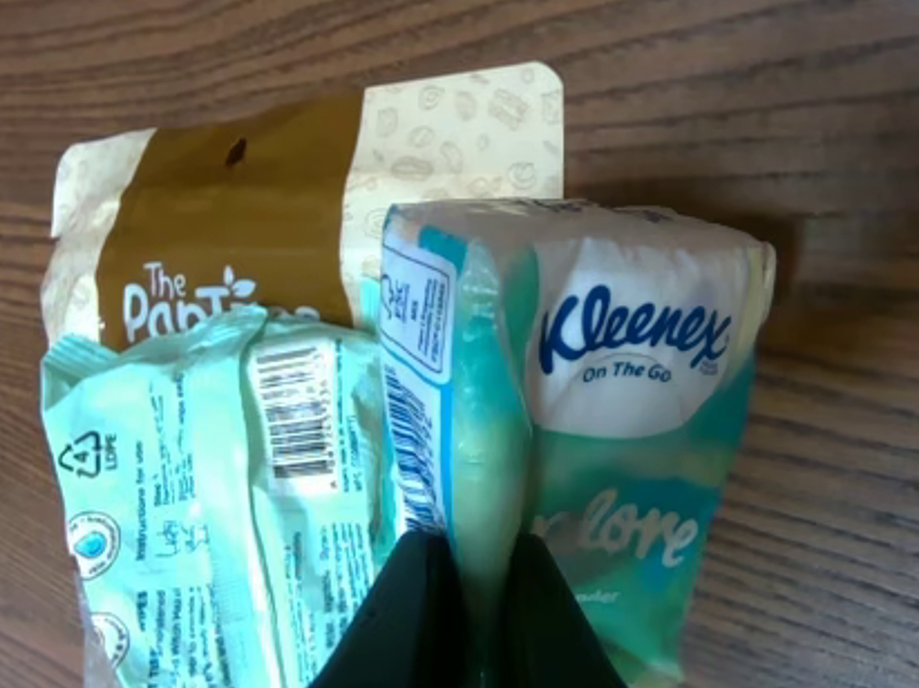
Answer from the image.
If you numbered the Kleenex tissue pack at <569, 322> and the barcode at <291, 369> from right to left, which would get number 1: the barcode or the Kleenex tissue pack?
The Kleenex tissue pack.
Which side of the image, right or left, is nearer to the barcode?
Left.
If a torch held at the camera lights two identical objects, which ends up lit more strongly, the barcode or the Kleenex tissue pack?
The Kleenex tissue pack.
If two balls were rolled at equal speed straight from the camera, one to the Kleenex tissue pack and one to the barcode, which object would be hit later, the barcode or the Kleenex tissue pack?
The barcode.
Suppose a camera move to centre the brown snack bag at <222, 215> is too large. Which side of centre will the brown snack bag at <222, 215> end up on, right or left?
Right.
